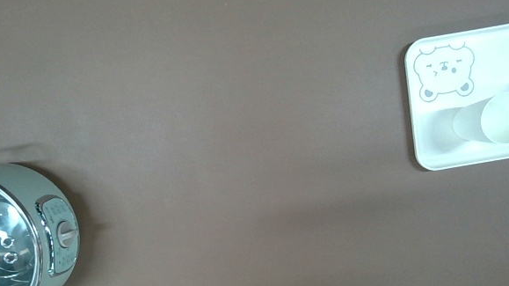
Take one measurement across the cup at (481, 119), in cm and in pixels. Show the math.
Actual size ≈ 6.0 cm
Endpoints: (481, 100), (481, 141)
Size in the image = 141 - 100 = 41 px
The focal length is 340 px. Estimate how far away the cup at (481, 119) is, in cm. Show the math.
Depth = focal length × actual size / size in the image = 340 × 6.0 / 41 = 49.8 cm
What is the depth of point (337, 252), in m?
0.60
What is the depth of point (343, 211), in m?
0.60
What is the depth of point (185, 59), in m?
0.57
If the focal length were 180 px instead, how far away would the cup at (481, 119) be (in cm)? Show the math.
Depth = focal length × actual size / size in the image = 180 × 6.0 / 41 = 26.3 cm
